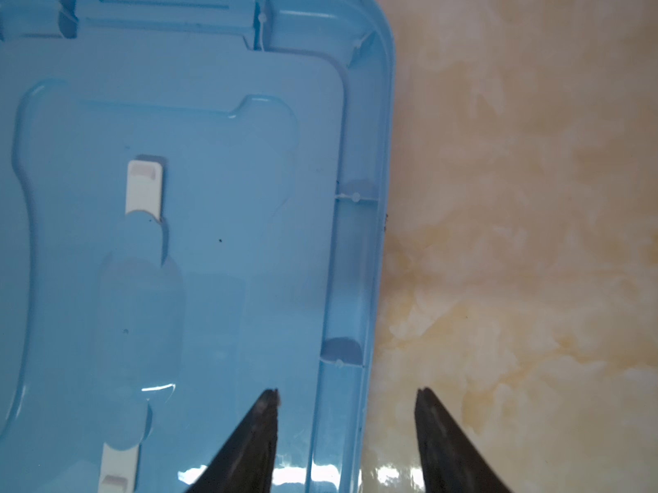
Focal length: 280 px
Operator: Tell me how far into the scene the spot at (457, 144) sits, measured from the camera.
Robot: ~13.5 cm
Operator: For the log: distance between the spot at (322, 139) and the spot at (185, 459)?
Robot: ~16.9 cm
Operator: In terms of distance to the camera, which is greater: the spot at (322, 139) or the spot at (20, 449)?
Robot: the spot at (20, 449)
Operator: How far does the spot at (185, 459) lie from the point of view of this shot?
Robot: ~14.8 cm
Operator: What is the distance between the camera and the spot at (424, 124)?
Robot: ~13.7 cm
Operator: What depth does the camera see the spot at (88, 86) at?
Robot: ~15.5 cm
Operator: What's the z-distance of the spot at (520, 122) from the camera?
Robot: ~13.1 cm
